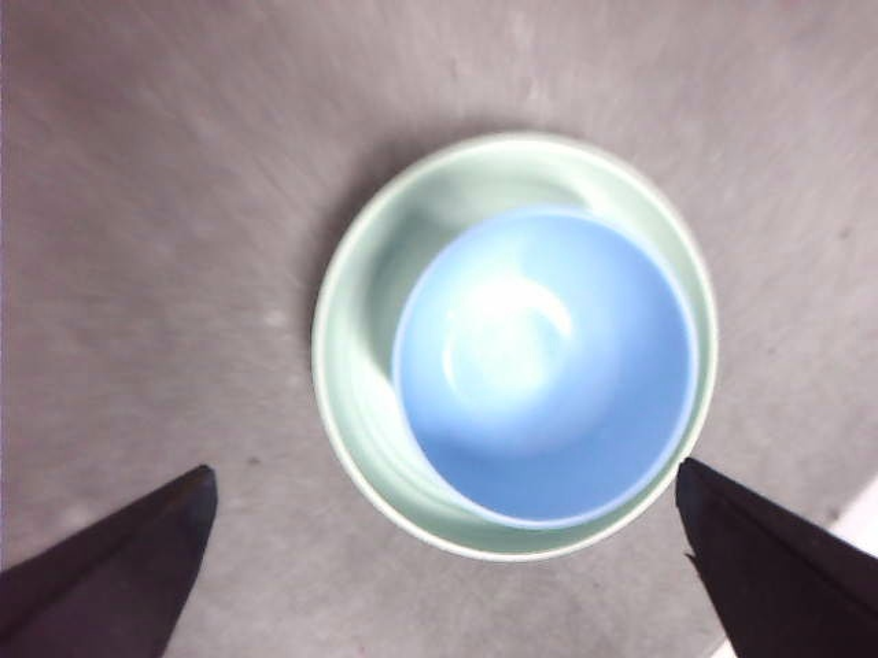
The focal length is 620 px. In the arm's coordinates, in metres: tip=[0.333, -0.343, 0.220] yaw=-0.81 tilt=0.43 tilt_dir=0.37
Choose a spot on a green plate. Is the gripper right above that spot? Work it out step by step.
Green plate: at (483, 177)
Going straight down, the gripper lands at: (387, 405)
Error right in the image ≈ 0.046 m
Error up in the image ≈ 0.109 m
Image right, in the arm's axes = (cos(yaw), sin(yaw)) = (cos(-0.81), sin(-0.81)) = (0.689, -0.724)
Image up, in the arm's axes = (-sin(yaw), cos(yaw)) = (0.724, 0.689)
Move = error right × image right + error up × image up = 0.046 × (0.689, -0.724) + 0.109 × (0.724, 0.689) = (0.111, 0.042) m
New position = tip + move = (0.333, -0.343) + (0.111, 0.042) = (0.444, -0.301) m
Length of the move = √(0.111² + 0.042²) = 0.119 m
Lined up (within 0.02 m)? 0.119 ≥ 0.02, so no
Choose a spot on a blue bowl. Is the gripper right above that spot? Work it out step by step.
Blue bowl: at (546, 357)
Going straight down, the gripper lands at: (387, 405)
Error right in the image ≈ 0.082 m
Error up in the image ≈ 0.022 m
Image right, in the arm's axes = (cos(yaw), sin(yaw)) = (cos(-0.81), sin(-0.81)) = (0.689, -0.724)
Image up, in the arm's axes = (-sin(yaw), cos(yaw)) = (0.724, 0.689)
Move = error right × image right + error up × image up = 0.082 × (0.689, -0.724) + 0.022 × (0.724, 0.689) = (0.072, -0.044) m
New position = tip + move = (0.333, -0.343) + (0.072, -0.044) = (0.405, -0.387) m
Length of the move = √(0.072² + (-0.044)²) = 0.084 m
Lined up (within 0.02 m)? 0.084 ≥ 0.02, so no
